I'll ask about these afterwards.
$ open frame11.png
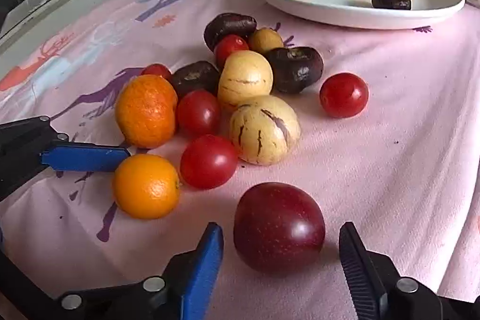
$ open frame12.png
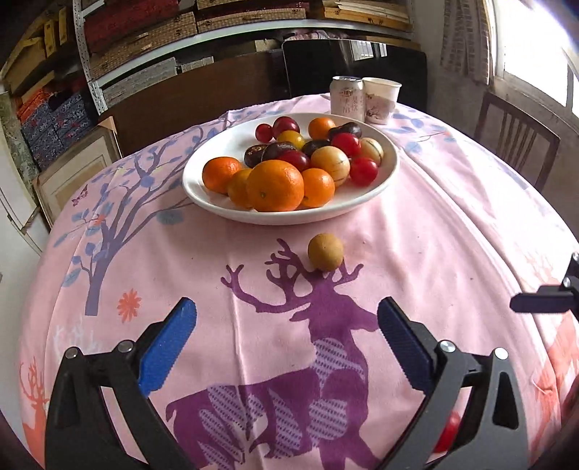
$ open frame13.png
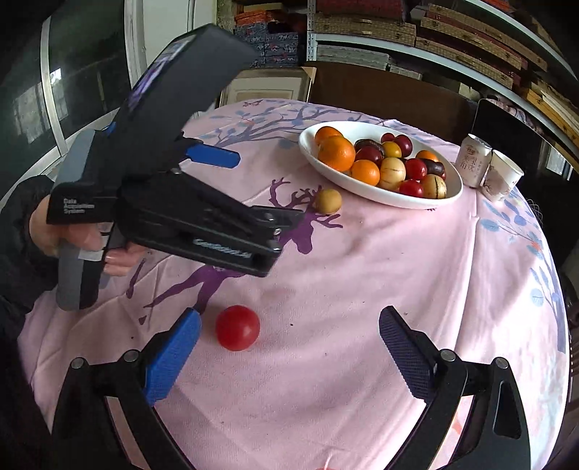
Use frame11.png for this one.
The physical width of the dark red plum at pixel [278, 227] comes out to 3.7 cm.
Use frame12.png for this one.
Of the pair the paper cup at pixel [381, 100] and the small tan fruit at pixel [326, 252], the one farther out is the paper cup.
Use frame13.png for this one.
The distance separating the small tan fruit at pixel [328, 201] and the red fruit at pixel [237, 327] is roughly 14.9 cm.
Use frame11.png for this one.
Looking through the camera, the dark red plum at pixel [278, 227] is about 10.6 cm away.
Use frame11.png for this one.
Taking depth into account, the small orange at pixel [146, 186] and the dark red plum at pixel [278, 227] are 7.1 cm apart.
